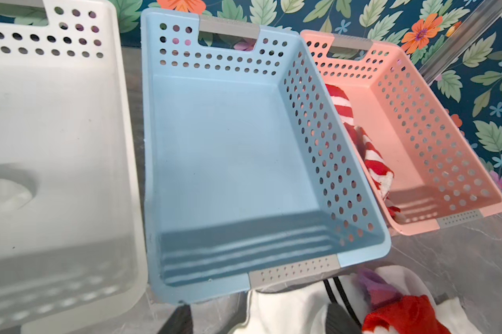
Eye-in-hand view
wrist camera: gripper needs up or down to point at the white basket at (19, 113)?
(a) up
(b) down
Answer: (a)
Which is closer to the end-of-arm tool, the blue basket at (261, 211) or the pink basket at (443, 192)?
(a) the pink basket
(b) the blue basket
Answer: (b)
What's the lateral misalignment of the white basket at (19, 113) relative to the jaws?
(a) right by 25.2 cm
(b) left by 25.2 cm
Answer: (b)
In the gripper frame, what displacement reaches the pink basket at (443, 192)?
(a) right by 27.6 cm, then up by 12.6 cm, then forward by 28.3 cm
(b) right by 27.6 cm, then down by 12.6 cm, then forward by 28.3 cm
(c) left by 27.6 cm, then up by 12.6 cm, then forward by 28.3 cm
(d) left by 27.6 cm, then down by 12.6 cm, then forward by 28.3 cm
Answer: (b)
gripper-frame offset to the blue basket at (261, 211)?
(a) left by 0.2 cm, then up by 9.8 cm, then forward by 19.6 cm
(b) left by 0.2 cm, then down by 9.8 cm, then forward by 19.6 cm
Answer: (b)
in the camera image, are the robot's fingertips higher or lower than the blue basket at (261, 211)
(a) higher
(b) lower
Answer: (b)
